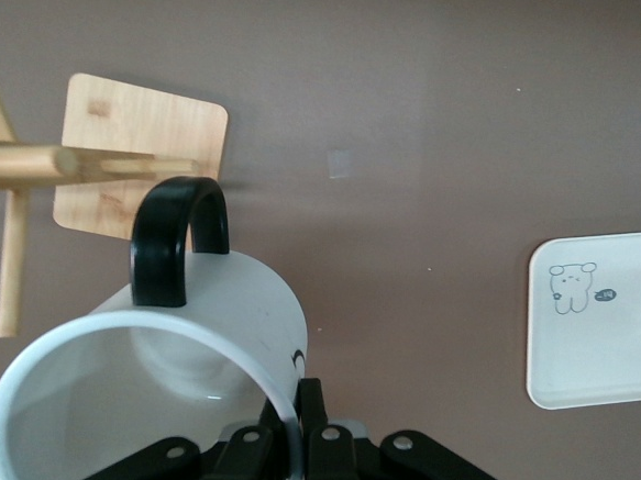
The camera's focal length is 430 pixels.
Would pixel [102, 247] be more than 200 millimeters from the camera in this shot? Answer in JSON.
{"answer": true}

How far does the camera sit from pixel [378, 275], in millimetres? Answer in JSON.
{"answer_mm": 490}

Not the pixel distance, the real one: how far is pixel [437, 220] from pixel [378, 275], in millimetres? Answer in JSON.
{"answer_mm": 91}

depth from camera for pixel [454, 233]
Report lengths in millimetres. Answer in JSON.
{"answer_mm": 489}

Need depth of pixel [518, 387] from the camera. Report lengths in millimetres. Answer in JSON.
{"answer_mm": 525}

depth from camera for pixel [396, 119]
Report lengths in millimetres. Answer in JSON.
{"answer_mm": 464}

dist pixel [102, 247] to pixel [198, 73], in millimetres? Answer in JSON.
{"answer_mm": 214}

